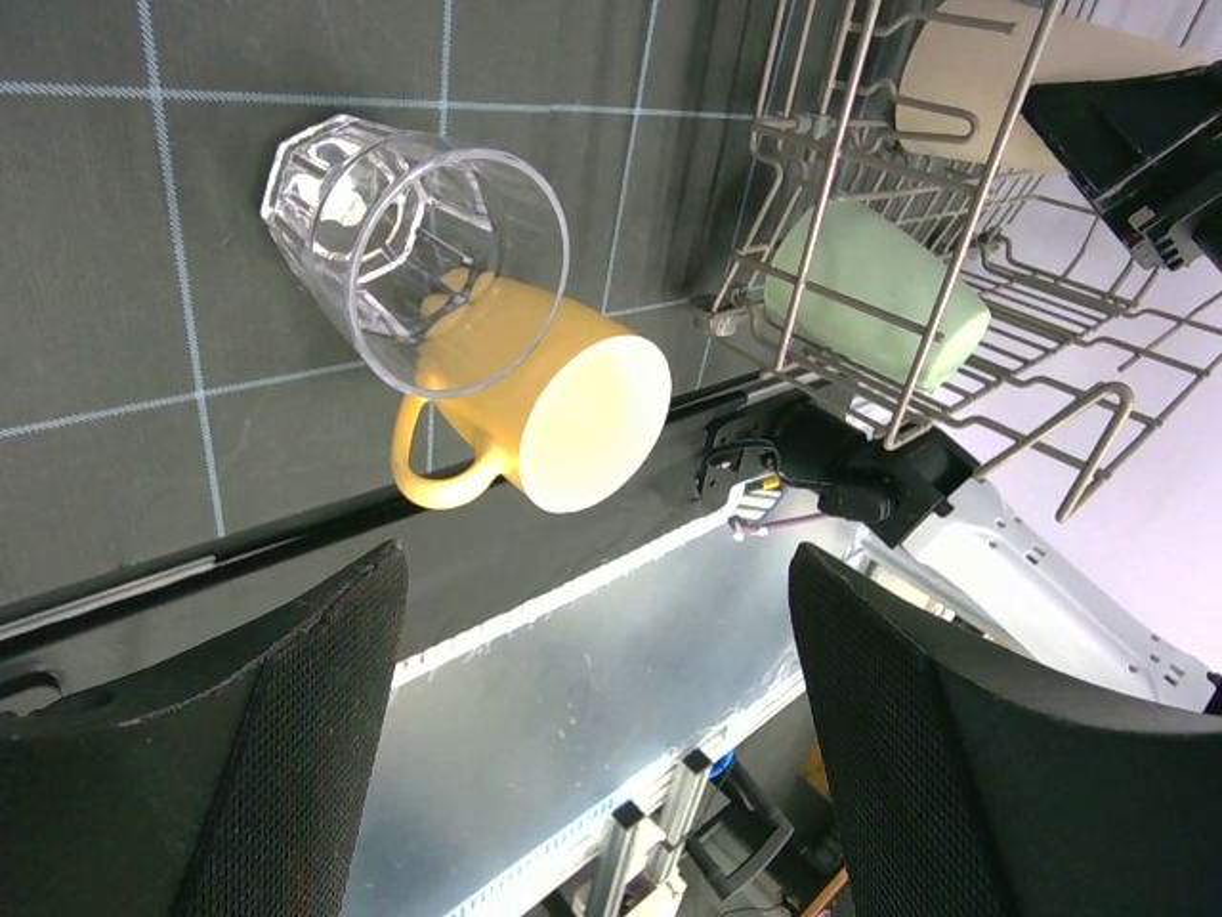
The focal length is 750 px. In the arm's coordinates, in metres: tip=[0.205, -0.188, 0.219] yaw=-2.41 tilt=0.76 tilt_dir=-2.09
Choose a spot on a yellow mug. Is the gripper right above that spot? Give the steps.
Yellow mug: at (569, 425)
Where the gripper would land: (217, 251)
Gap right in the image ≈ 0.080 m
Gap up in the image ≈ -0.062 m
Image right, in the arm's axes = (cos(yaw), sin(yaw)) = (cos(-2.41), sin(-2.41)) = (-0.744, -0.668)
Image up, in the arm's axes = (-sin(yaw), cos(yaw)) = (0.668, -0.744)
Move = gap right × image right + gap up × image up = 0.080 × (-0.744, -0.668) + (-0.062) × (0.668, -0.744) = (-0.101, -0.007) m
Target = tip + move = (0.205, -0.188) + (-0.101, -0.007) = (0.104, -0.195) m
Length of the move = √((-0.101)² + (-0.007)²) = 0.101 m
Lined up (within 0.02 m)? 0.101 ≥ 0.02, so no
